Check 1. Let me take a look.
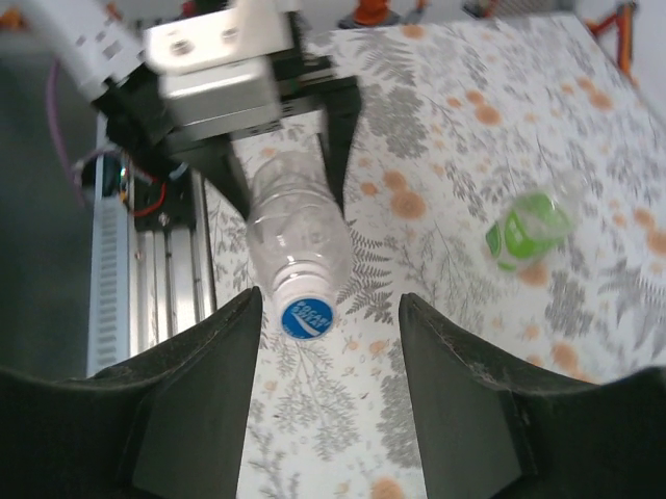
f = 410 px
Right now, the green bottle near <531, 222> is 33.1 centimetres from the gripper tips.
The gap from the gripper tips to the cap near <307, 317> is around 4.3 centimetres.
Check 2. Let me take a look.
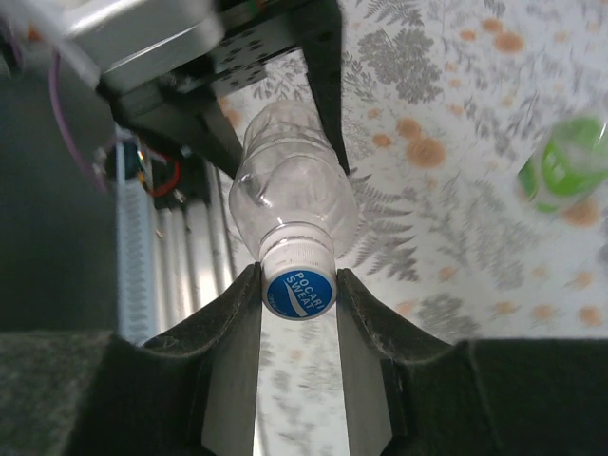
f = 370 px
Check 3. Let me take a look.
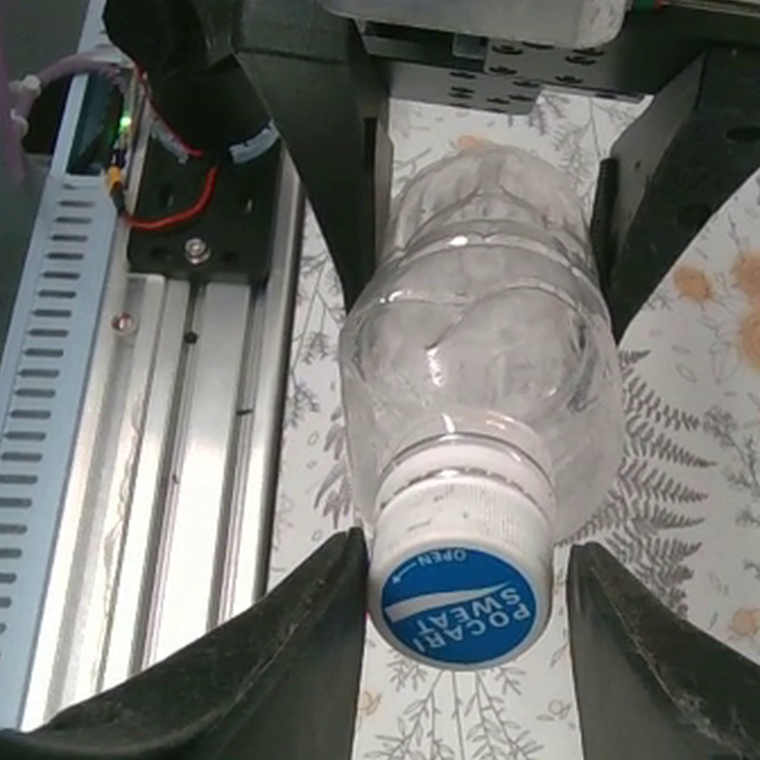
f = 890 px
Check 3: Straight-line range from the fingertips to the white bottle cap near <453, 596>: 1.0 centimetres.
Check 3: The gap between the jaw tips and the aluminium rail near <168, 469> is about 29.6 centimetres.
